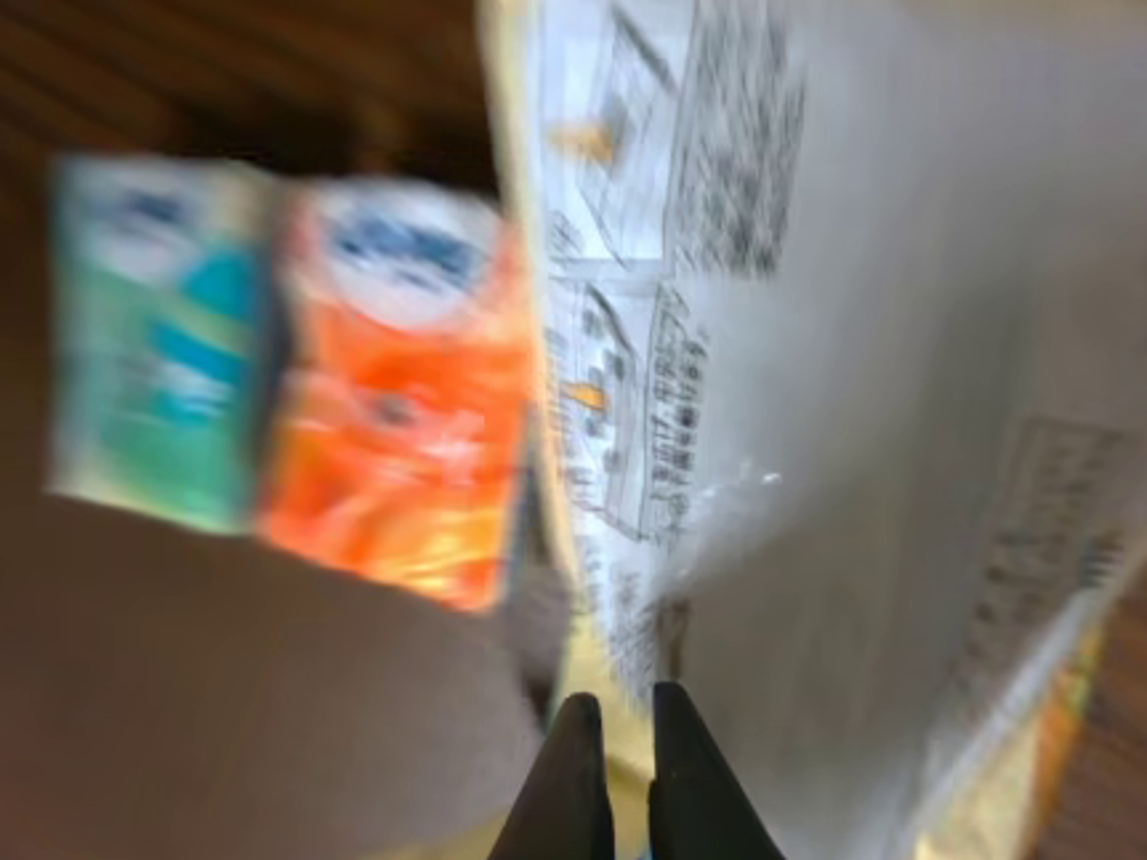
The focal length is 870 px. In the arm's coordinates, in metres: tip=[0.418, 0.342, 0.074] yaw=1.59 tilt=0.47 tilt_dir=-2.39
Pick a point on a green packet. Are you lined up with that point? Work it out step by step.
Green packet: at (161, 216)
Spot straight below the gripper: (737, 595)
Offset right in the image ~ -0.107 m
Offset up in the image ~ 0.073 m
Image right, in the arm's axes = (cos(yaw), sin(yaw)) = (cos(1.59), sin(1.59)) = (-0.019, 1.000)
Image up, in the arm's axes = (-sin(yaw), cos(yaw)) = (-1.000, -0.019)
Move = offset right * image right + offset up * image up = -0.107 * (-0.019, 1.000) + 0.073 * (-1.000, -0.019) = (-0.071, -0.108) m
New position = tip + move = (0.418, 0.342) + (-0.071, -0.108) = (0.347, 0.234) m
Length of the move = sqrt((-0.071)**2 + (-0.108)**2) = 0.129 m
Lined up (within 0.02 m)? 0.129 >= 0.02, so no
